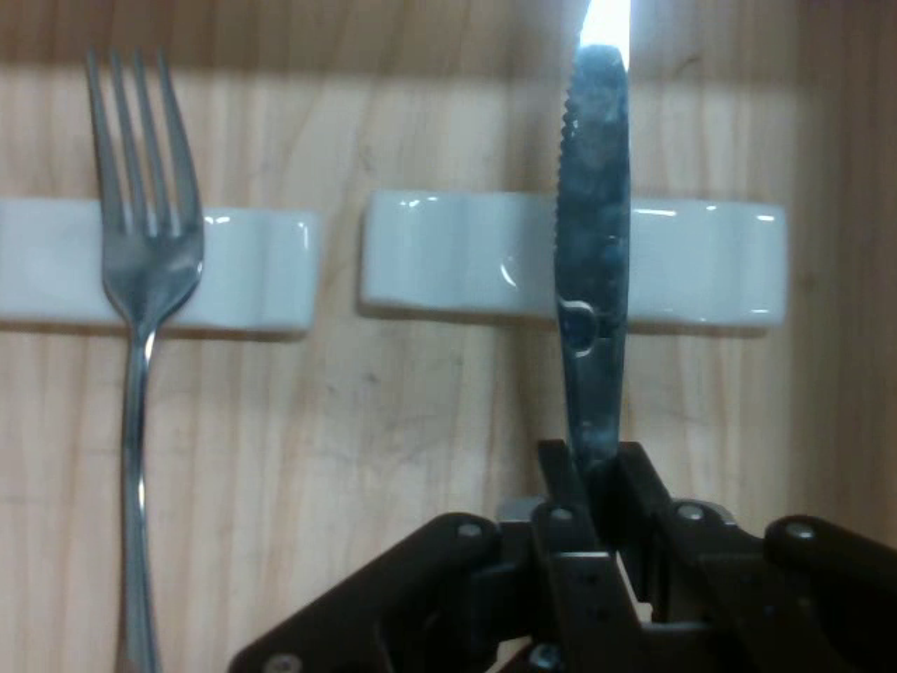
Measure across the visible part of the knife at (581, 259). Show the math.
Real size ≈ 1.6 cm
Endpoints: (554, 258), (628, 261)
Size in pixels = sqrt((628 - 554)^2 + (261 - 258)^2) = 74 px
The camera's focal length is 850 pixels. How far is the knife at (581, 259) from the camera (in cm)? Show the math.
Distance = focal length * real size / size in pixels = 850 * 1.6 / 74 = 18.4 cm
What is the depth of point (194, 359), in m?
0.240
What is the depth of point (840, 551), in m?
0.127
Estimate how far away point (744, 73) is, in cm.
24.1
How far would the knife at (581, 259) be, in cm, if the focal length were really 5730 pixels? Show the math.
Distance = focal length * real size / size in pixels = 5730 * 1.6 / 74 = 123.9 cm
